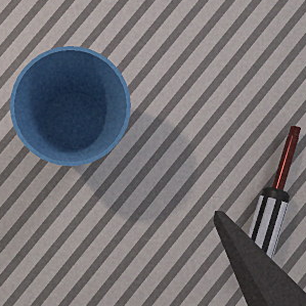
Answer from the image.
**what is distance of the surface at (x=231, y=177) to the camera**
I'd estimate 36.6 cm.

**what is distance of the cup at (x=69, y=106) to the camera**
I'd estimate 33.5 cm.

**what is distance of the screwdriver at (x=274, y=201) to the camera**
I'd estimate 34.8 cm.

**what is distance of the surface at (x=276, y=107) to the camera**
I'd estimate 37.7 cm.

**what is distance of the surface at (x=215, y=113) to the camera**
I'd estimate 36.6 cm.

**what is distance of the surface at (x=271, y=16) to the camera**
I'd estimate 38.1 cm.

